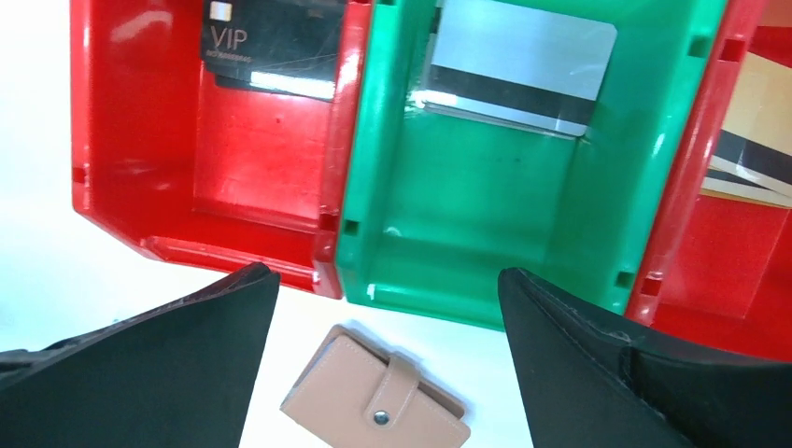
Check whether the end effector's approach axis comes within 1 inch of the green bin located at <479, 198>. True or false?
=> False
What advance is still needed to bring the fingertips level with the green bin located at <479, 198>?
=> 79 millimeters
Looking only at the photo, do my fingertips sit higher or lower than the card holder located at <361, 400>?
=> Higher
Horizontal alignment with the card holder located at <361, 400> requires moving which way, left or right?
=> Left
